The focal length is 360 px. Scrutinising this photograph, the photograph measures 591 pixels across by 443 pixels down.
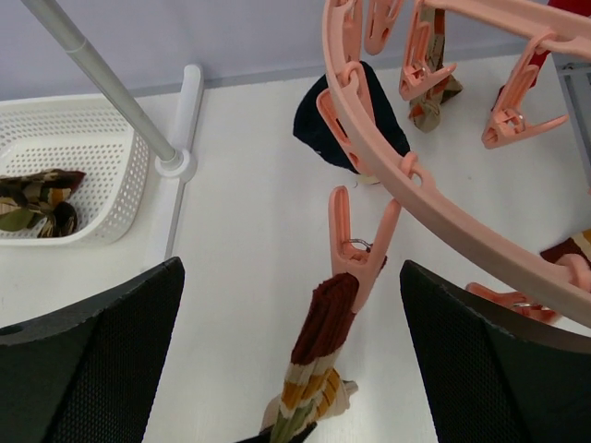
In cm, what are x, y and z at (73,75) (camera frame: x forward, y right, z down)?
(64.3, -40.2, -26.3)

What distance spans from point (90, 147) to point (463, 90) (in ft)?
2.009

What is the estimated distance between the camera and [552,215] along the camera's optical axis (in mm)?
448

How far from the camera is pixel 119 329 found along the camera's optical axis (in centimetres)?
9.5

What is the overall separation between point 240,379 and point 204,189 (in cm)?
27.5

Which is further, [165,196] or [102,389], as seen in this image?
[165,196]

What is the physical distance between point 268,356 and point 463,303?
15.35 inches

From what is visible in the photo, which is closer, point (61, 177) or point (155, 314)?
point (155, 314)

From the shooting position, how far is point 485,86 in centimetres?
53.0

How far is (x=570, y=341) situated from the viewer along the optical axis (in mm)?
69

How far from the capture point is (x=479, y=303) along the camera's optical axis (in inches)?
3.81

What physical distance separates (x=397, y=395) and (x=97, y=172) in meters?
0.557

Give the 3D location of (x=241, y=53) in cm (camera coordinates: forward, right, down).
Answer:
(59.2, -9.2, -27.6)

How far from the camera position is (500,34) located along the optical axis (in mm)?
541

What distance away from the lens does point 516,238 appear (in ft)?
1.462

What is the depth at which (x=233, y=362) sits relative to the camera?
0.452m

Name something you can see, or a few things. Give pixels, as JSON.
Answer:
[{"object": "navy sock", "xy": [319, 125]}]

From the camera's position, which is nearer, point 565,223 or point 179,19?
point 565,223
